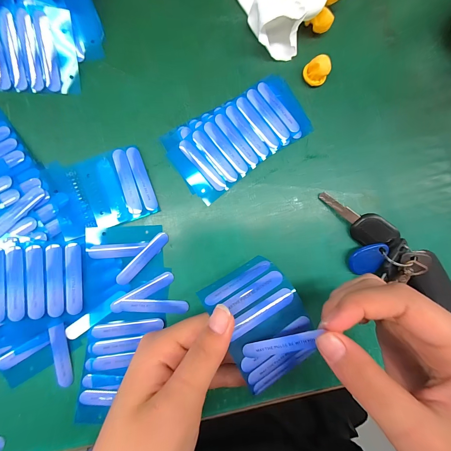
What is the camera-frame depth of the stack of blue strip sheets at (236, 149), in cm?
20.4
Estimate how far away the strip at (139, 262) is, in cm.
18.9
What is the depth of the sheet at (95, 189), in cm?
18.6
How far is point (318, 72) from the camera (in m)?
0.20
